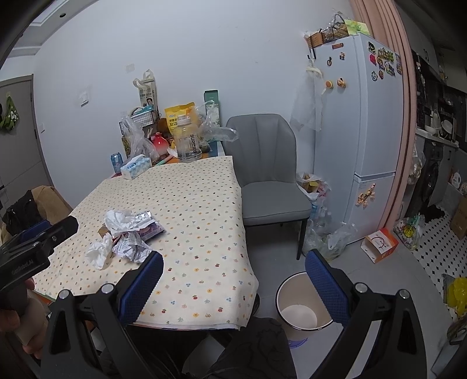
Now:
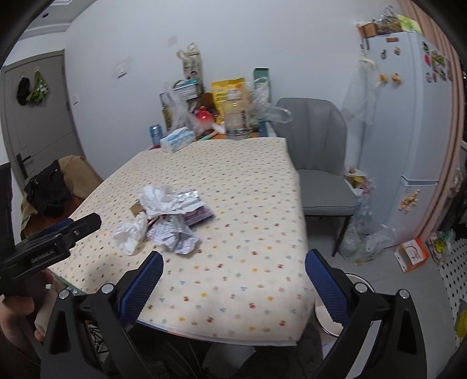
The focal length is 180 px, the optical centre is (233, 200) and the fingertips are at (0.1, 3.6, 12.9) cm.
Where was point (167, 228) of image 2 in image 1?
[126, 243]
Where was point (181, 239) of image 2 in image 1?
[138, 251]
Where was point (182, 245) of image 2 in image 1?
[139, 255]
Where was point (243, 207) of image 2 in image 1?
[189, 222]
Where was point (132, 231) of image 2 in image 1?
[101, 248]
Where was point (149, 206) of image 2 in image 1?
[112, 227]
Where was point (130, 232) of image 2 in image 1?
[99, 250]
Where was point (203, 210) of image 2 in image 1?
[155, 226]
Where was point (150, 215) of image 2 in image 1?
[113, 234]
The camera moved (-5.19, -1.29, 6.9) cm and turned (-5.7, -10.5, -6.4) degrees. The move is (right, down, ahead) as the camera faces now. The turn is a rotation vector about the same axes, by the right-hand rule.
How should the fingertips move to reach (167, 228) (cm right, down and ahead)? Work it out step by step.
Match in image 1: (126, 243)
Lens distortion: too large to triangulate
Depth ≈ 27.4 cm
Right of the camera ≈ -10.7 cm
Down from the camera ≈ 4.5 cm
From the fingertips = (right, down, depth) − fingertips = (-10.7, 4.5, 27.4) − (0.1, 3.6, 12.9) = (-10.8, 0.9, 14.5) cm
Between the fingers? no
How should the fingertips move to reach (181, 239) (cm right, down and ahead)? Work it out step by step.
Match in image 1: (138, 251)
Lens distortion: too large to triangulate
Depth ≈ 27.0 cm
Right of the camera ≈ -8.3 cm
Down from the camera ≈ 6.2 cm
From the fingertips = (right, down, depth) − fingertips = (-8.3, 6.2, 27.0) − (0.1, 3.6, 12.9) = (-8.4, 2.6, 14.1) cm
Between the fingers? no
